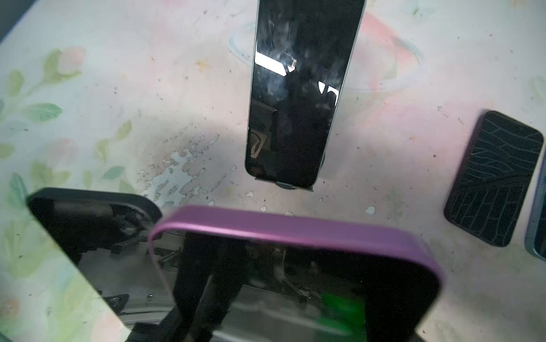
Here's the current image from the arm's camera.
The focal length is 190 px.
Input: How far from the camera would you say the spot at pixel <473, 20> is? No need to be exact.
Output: 28 cm.
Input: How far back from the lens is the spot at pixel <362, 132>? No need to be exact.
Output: 25 cm.
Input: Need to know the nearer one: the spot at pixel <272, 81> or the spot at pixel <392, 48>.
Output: The spot at pixel <272, 81>.
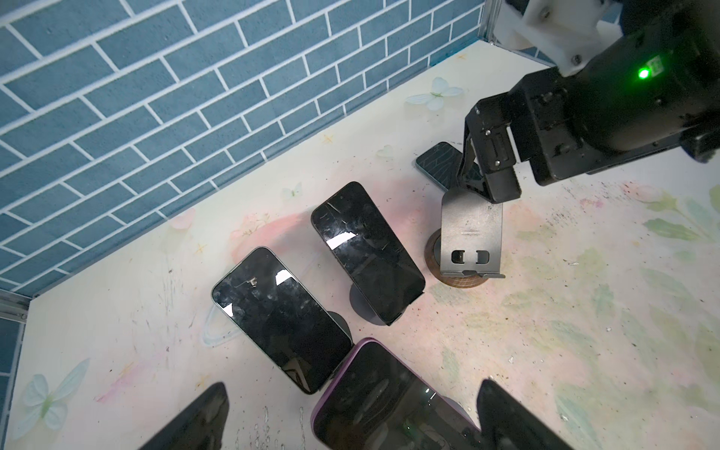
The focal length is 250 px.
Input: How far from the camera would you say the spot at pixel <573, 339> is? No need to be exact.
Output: 29 cm.
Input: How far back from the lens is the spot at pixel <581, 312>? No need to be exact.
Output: 30 cm.
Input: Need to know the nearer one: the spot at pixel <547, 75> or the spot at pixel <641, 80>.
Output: The spot at pixel <641, 80>.
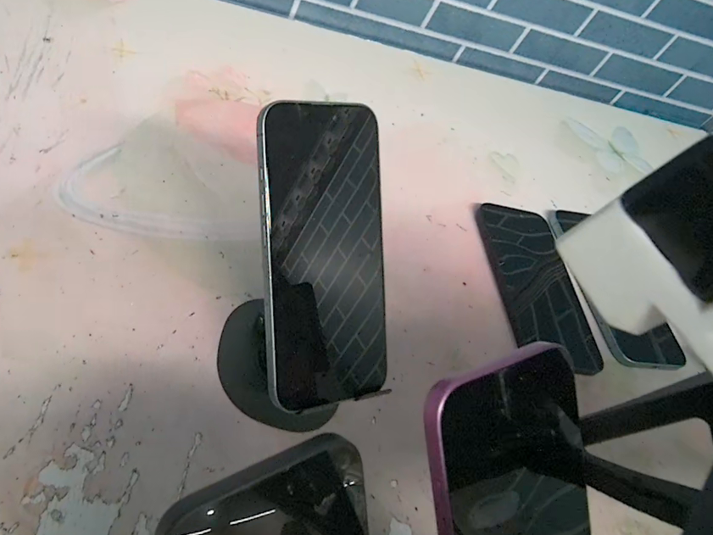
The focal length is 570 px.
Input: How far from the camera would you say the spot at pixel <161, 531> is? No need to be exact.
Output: 16 cm.
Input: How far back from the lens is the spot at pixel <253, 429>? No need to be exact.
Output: 33 cm.
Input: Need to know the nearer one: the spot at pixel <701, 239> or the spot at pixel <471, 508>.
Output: The spot at pixel <701, 239>.
